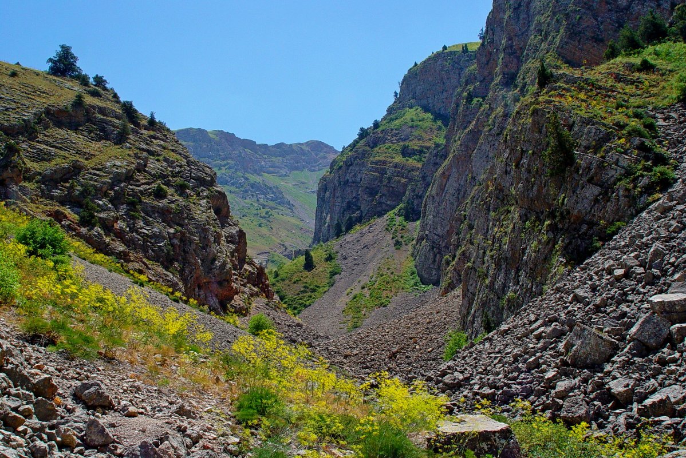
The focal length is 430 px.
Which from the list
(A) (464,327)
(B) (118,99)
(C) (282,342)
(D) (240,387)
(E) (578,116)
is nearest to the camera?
(D) (240,387)

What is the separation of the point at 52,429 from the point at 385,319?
61.0 metres

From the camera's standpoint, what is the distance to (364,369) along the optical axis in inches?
1244

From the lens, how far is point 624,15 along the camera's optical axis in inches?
2381

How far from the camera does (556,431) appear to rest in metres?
10.7

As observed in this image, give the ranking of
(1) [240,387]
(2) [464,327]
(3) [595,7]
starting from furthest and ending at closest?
1. (3) [595,7]
2. (2) [464,327]
3. (1) [240,387]

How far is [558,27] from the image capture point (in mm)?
67938

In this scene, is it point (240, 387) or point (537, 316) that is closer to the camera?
point (240, 387)

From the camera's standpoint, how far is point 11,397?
6906mm

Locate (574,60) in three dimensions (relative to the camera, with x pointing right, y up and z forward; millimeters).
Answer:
(33440, 24388, 62625)

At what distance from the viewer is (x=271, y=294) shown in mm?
53938

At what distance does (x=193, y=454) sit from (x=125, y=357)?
4959 millimetres

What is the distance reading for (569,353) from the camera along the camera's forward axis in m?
14.0

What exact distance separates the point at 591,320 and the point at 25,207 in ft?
114

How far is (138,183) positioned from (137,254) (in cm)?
901

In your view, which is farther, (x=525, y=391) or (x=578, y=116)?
(x=578, y=116)

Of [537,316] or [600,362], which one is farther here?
[537,316]

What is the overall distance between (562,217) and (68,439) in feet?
80.3

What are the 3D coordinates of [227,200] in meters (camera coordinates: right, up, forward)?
(-14.06, 3.40, 52.59)

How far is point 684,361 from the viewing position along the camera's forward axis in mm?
10938

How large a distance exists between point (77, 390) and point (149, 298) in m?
18.8

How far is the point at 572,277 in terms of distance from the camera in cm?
1947

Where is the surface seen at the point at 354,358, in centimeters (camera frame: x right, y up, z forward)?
(92, -1076, 3591)
